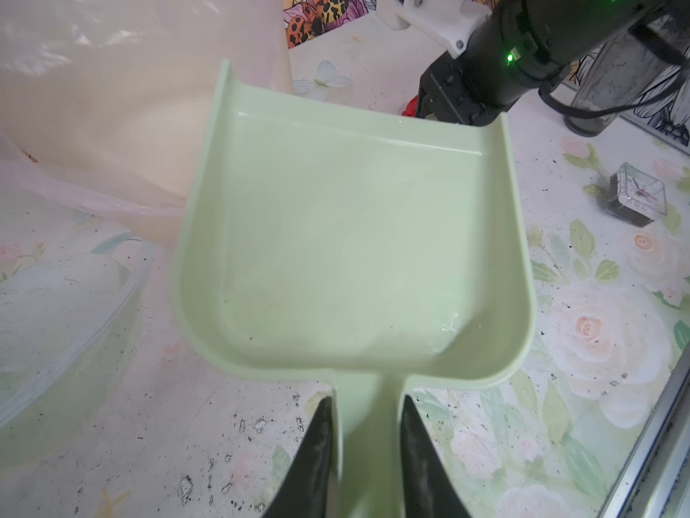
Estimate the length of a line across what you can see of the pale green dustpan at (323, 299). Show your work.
Actual span ≈ 11.7 cm
Edges: (175, 271), (531, 340)
Span in the image = √((531 − 175)² + (340 − 271)²) = 363 px
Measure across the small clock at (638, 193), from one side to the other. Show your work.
Actual span ≈ 6.3 cm
Edges: (624, 220), (649, 175)
Span in the image = √((649 − 624)² + (220 − 175)²) = 51 px
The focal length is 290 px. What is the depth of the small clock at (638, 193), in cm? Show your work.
Depth = focal length × actual span / span in the image = 290 × 6.3 / 51 = 35.8 cm
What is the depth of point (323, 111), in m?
0.134
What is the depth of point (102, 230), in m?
0.357
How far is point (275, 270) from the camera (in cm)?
11.8
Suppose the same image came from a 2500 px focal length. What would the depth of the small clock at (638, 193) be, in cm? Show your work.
Depth = focal length × actual span / span in the image = 2500 × 6.3 / 51 = 308.8 cm
